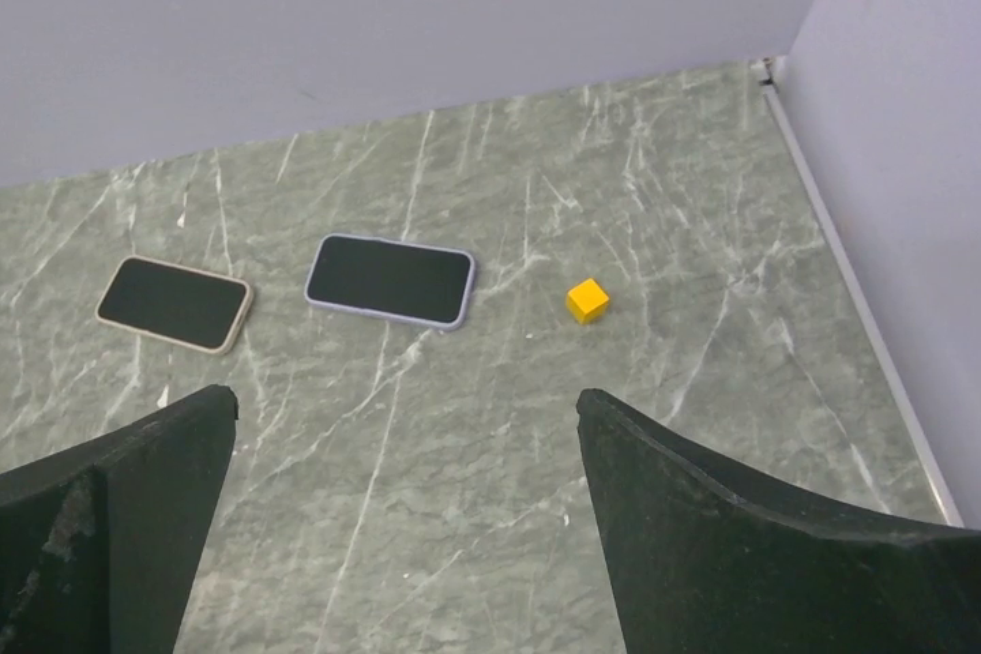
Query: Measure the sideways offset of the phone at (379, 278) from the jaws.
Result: 1.5 in to the left
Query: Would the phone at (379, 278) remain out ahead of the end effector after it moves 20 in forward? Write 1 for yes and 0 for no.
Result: 0
